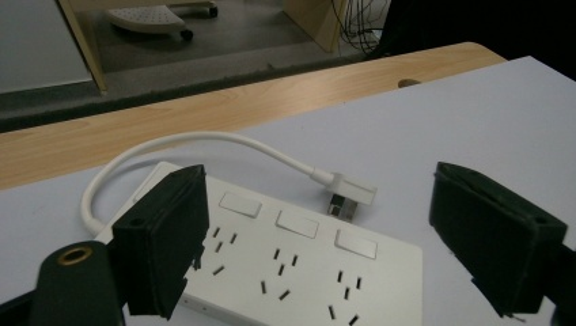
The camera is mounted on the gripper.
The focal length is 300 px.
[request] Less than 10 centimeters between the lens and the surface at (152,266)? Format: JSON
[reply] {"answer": true}
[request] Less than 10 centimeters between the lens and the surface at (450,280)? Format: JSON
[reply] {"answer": false}
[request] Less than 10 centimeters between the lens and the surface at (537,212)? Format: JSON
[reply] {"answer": true}
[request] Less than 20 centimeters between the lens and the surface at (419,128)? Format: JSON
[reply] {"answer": false}
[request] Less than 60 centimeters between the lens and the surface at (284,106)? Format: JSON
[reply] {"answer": true}
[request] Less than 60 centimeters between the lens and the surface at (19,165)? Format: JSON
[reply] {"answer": true}
